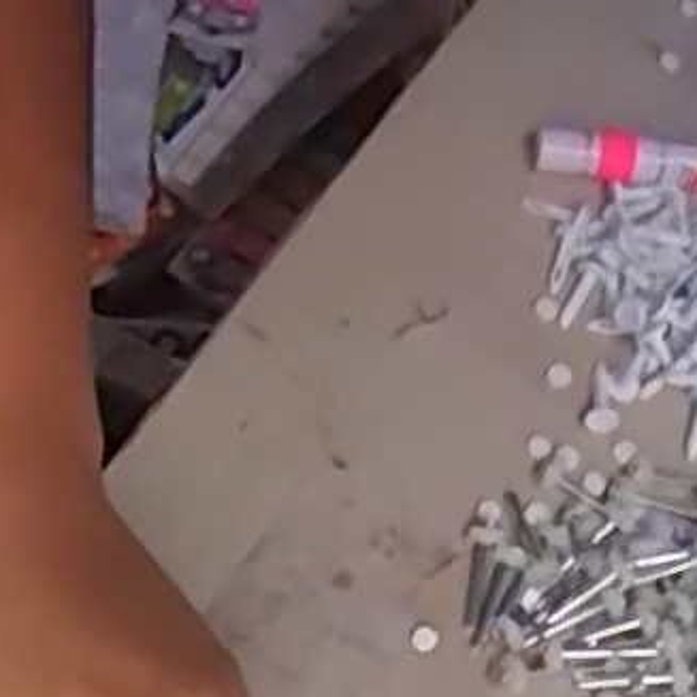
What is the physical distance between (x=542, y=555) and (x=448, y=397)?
0.201 feet

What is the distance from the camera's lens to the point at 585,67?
490 millimetres

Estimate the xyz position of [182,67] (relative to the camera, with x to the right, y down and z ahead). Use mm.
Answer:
(-129, -218, 1027)

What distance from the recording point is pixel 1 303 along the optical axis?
354mm

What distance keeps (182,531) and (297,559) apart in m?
0.037

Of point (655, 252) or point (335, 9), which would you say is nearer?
point (655, 252)

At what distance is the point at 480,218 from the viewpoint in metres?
0.458

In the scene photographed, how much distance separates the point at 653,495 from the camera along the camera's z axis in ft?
1.330

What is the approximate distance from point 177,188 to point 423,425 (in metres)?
0.533

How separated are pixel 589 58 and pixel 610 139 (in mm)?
51

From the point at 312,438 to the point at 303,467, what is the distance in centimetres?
1.0

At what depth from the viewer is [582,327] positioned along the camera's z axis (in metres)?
0.433

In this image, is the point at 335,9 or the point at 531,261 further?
the point at 335,9

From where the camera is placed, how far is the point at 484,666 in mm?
379

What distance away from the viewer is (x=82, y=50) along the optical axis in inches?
16.77

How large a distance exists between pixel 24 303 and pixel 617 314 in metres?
0.189

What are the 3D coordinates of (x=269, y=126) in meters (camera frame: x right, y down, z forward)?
(-0.055, -0.154, 0.918)

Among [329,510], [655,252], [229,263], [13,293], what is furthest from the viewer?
[229,263]

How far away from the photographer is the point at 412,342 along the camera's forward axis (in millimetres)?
429

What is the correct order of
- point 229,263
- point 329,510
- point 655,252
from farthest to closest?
point 229,263
point 655,252
point 329,510

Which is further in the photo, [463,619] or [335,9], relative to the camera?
[335,9]

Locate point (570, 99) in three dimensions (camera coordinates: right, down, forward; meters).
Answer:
(0.081, -0.091, 0.479)

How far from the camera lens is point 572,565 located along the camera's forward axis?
1.278ft
